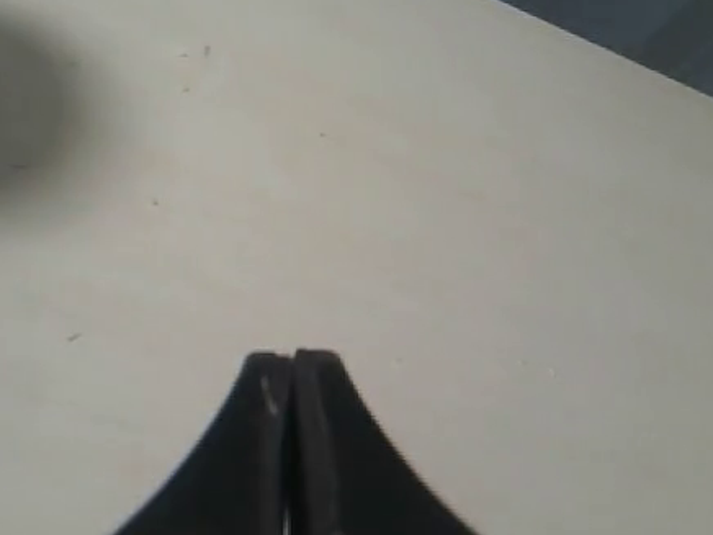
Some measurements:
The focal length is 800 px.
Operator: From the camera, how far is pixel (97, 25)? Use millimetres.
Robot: 436 millimetres
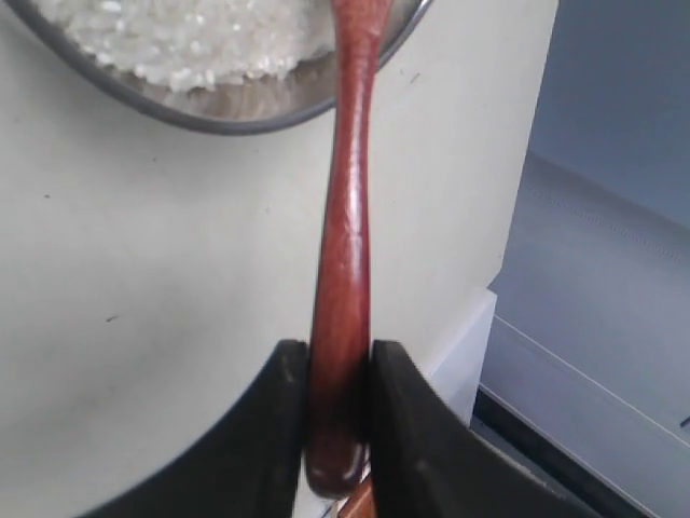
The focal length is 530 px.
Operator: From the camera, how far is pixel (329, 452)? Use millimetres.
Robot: 105 millimetres
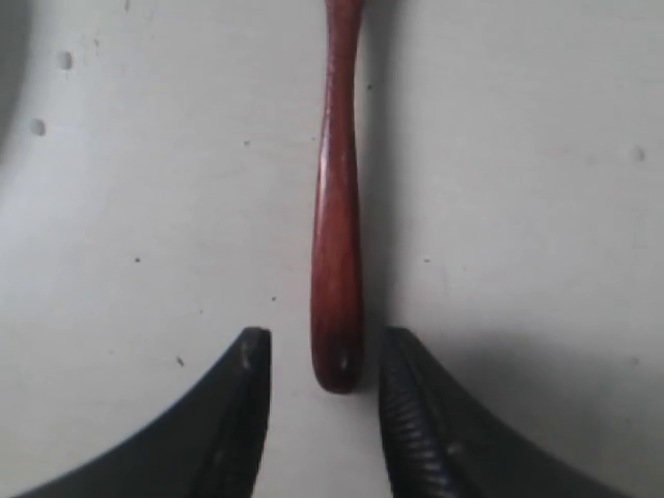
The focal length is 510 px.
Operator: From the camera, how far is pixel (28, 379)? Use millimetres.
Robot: 153 millimetres
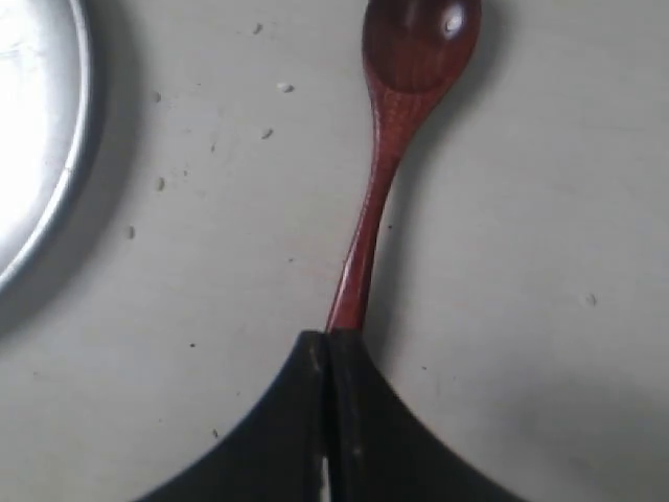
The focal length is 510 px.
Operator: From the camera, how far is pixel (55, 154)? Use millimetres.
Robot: 186 millimetres
